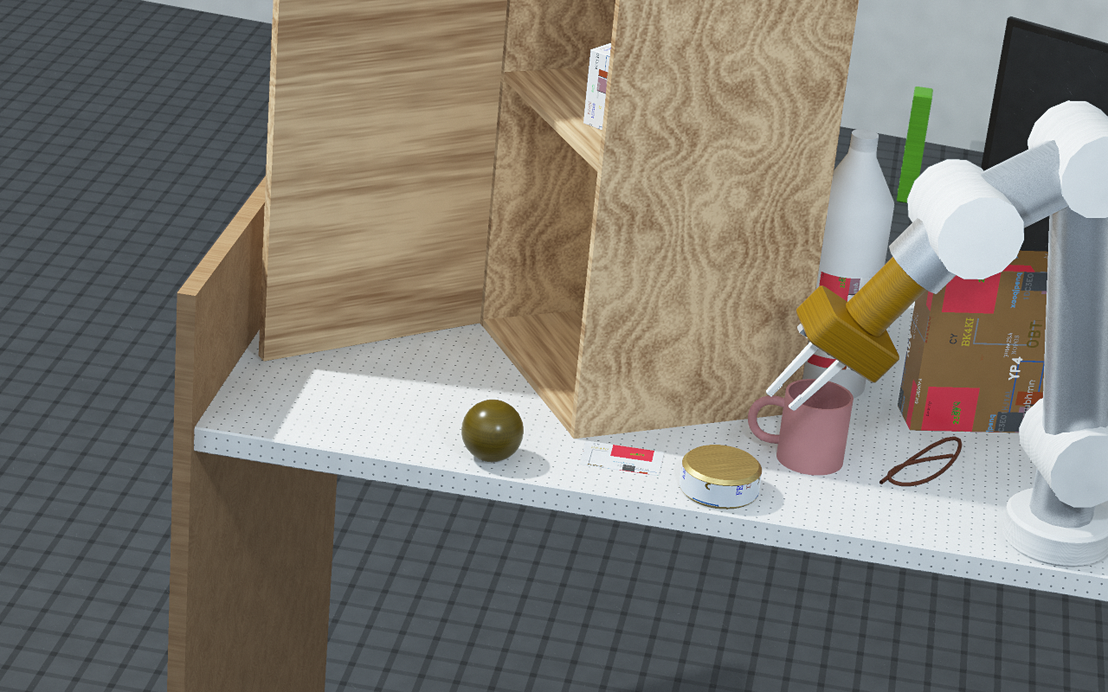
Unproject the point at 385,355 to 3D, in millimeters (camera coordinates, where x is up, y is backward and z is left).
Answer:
(-10, -2888, 193)

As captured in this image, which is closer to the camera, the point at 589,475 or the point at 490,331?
the point at 589,475

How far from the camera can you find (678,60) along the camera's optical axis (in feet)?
8.473

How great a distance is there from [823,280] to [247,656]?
0.876 meters

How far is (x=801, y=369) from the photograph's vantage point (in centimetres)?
282.4

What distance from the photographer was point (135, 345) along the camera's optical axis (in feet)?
16.175

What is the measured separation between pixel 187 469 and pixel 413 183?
417 millimetres

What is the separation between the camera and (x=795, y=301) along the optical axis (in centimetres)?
277.8

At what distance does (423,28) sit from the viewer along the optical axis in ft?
9.062

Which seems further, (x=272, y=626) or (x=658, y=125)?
(x=272, y=626)

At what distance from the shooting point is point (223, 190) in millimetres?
5652

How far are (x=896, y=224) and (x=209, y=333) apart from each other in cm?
335.1

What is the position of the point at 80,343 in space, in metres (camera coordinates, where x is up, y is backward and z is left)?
(0.004, -4.916, 0.926)

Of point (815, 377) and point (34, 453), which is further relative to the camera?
point (34, 453)

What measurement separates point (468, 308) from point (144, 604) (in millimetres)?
1358

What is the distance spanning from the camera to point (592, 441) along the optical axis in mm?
2745

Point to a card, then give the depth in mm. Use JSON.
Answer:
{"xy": [621, 458], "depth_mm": 2716}

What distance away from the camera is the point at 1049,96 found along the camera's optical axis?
2.940 meters
